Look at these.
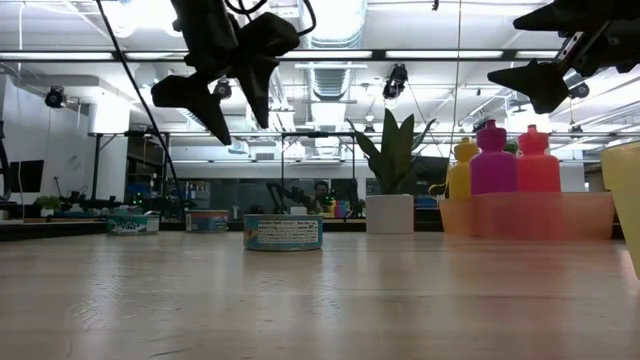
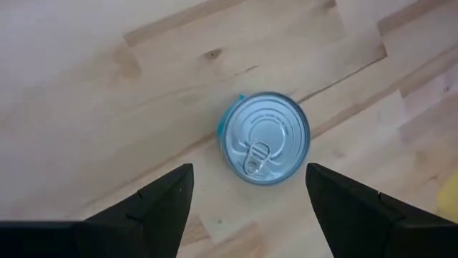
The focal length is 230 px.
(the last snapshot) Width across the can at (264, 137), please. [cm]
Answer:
8.6 cm
